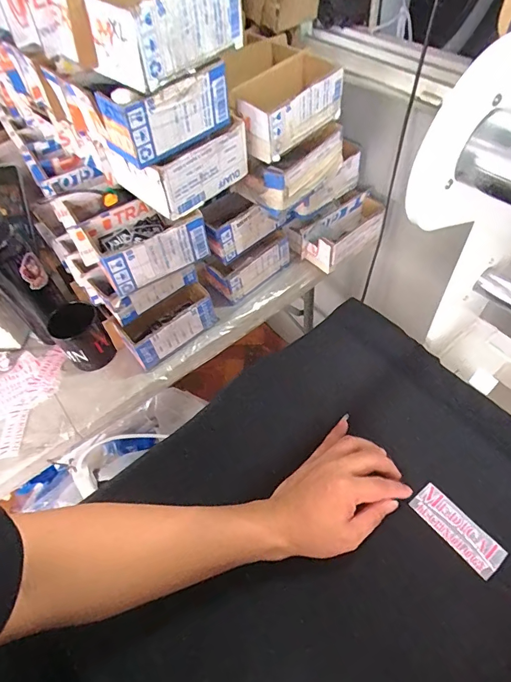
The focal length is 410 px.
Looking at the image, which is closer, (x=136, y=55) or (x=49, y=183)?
(x=136, y=55)

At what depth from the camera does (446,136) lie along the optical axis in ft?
0.869

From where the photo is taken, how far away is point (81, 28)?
1.496ft

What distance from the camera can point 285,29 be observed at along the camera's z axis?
2.243ft

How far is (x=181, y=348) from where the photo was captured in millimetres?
733

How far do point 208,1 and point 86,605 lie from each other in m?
0.579

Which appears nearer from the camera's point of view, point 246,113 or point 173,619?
point 173,619

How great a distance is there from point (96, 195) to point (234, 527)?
1.721 ft

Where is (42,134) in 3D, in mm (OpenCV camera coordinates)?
(-359, -347, 694)

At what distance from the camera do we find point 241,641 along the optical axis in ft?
1.284

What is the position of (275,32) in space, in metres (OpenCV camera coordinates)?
(0.032, -0.498, 0.667)

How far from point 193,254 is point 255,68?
33.5 centimetres

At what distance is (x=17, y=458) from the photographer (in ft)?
2.128

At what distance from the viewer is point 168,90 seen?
0.461 metres

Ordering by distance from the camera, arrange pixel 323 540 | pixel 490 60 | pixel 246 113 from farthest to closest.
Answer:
1. pixel 246 113
2. pixel 323 540
3. pixel 490 60

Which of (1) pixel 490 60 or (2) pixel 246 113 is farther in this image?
(2) pixel 246 113

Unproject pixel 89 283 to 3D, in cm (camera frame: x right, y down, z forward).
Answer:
(-26.3, -9.1, 65.3)

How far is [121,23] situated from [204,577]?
52.2cm

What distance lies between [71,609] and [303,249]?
67.1cm

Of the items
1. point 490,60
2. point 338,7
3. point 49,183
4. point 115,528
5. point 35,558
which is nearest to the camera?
point 490,60

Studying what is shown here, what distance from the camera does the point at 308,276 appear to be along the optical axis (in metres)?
0.812

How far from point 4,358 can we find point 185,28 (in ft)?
2.000

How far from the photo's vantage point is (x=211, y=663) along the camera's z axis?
0.383 metres
